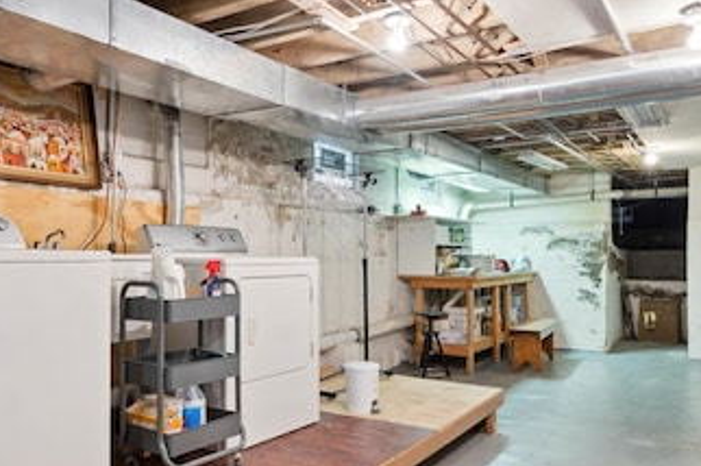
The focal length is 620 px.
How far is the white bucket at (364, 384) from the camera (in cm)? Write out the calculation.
Endpoints: (362, 360), (362, 415)
Physical size ≈ 33.5 cm
Apparent size = 415 − 360 = 55 px
Depth = focal length × physical size ÷ apparent size = 620 × 33.5 ÷ 55 = 377.6 cm
